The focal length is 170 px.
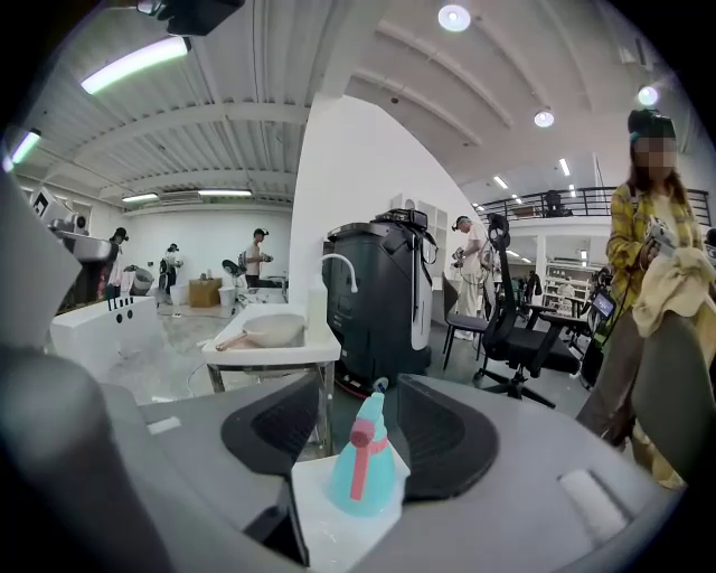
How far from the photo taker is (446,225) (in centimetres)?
254.9

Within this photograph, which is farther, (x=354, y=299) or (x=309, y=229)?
(x=309, y=229)

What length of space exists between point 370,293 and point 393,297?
5.26 inches

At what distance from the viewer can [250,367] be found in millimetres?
484

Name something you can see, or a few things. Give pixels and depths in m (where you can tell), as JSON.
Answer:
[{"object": "black machine", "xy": [380, 302], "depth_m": 0.916}, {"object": "teal spray bottle", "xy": [363, 471]}, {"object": "bowl", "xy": [272, 328], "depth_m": 0.698}, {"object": "office chair", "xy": [516, 325]}]

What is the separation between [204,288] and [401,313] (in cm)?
428.0

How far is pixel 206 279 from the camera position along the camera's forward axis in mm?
3228

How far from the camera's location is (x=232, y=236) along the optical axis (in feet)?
11.631

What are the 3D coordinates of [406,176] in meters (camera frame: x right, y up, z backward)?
(0.779, 1.821, -2.361)

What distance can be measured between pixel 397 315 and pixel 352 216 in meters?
1.600

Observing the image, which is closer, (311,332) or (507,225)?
(311,332)

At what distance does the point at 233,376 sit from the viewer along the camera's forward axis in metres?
1.084

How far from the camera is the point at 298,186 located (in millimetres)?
1084

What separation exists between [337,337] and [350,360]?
0.180 metres

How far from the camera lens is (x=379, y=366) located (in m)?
0.930

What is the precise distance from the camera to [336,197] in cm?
191.6

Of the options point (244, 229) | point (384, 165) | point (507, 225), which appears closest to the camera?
point (507, 225)

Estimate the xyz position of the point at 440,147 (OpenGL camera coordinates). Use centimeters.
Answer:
(315.7, 548.1, -497.1)
